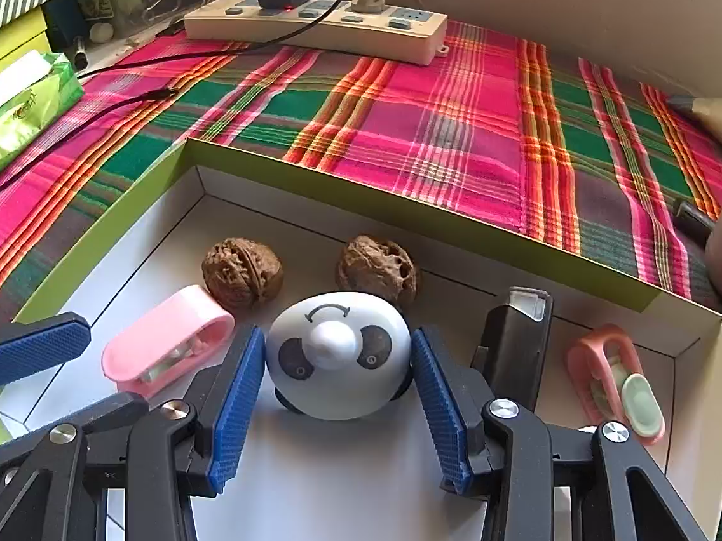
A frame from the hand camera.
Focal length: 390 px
Query: More than 20 mm wide: is that true of the white panda-faced ball?
Result: Yes
Query: How far does the camera sit from the white panda-faced ball? In mm, please.
Result: 108 mm
Query: Which one is more distant from the lens: the box at pixel <346, 508> or the pink case at pixel <190, 313>?
Result: The pink case
